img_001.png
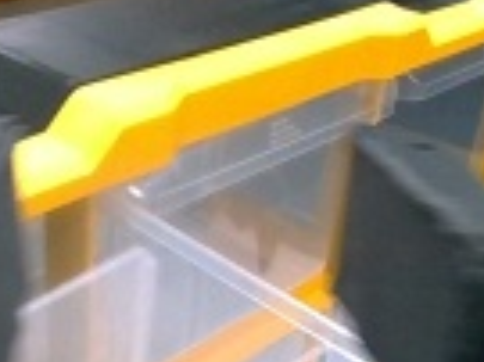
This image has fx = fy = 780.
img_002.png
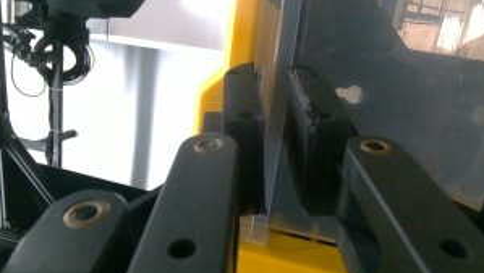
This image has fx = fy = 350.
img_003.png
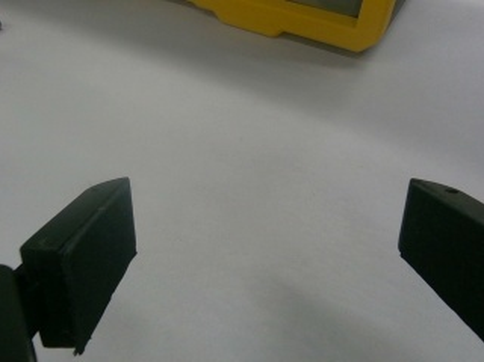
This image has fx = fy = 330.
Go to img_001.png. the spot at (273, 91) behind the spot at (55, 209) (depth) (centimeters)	4.2
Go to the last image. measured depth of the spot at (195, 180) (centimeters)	17.7
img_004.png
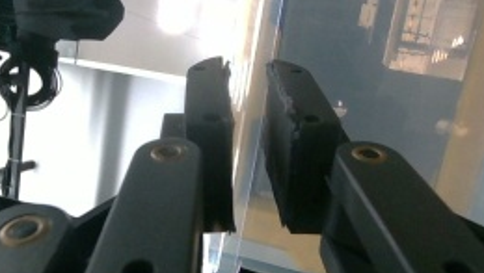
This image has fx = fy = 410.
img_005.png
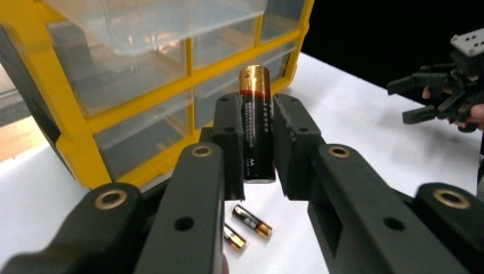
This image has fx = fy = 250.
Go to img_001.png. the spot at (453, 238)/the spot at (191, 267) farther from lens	spot at (191, 267)
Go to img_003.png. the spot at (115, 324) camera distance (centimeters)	13.2
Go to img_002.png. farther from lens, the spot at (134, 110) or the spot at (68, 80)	spot at (134, 110)
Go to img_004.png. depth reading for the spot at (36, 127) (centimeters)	196.8
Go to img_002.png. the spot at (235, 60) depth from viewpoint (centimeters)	9.3
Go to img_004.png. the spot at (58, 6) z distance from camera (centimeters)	146.1
